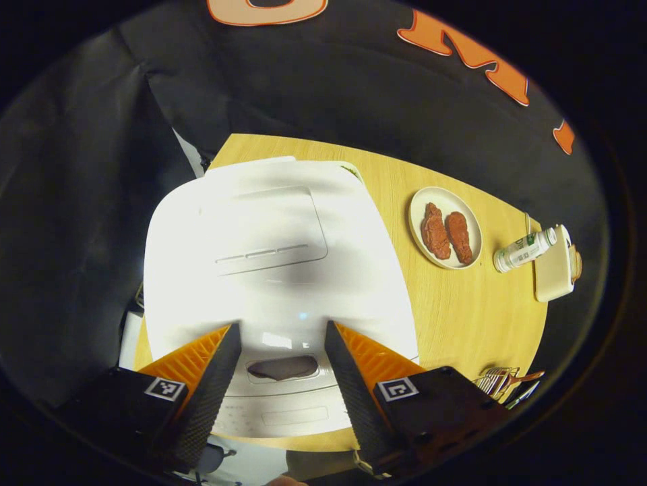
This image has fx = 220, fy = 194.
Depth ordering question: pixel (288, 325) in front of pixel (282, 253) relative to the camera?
yes
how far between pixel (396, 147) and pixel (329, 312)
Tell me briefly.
About 49.1 centimetres, straight-line.
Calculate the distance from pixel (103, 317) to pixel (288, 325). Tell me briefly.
Straight line: 86.0 centimetres.
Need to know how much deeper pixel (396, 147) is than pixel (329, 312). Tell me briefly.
31.7 centimetres farther.
